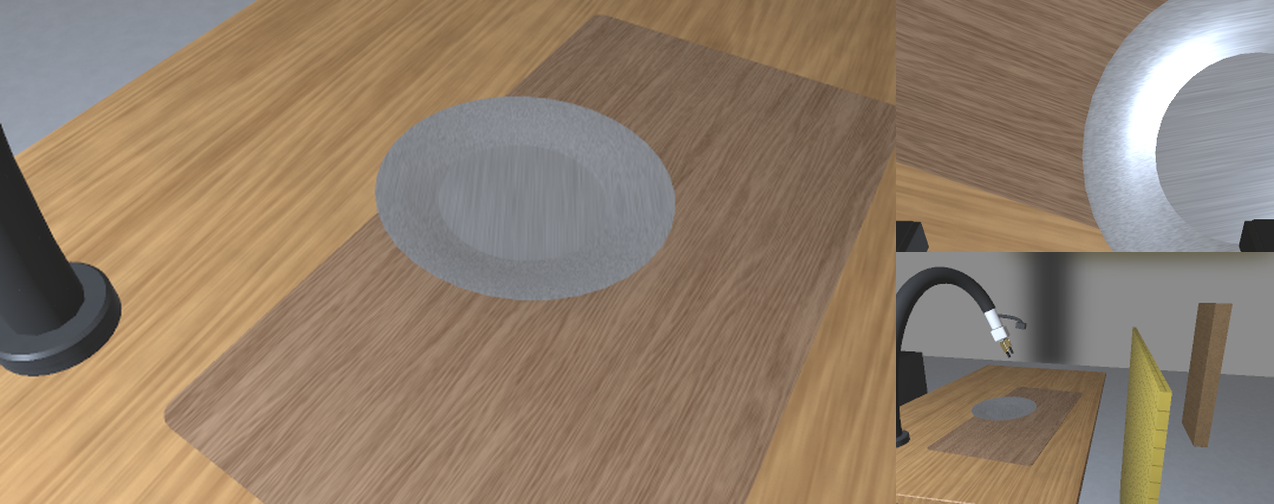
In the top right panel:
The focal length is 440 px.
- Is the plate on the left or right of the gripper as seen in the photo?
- right
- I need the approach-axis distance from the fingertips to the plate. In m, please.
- 0.187 metres
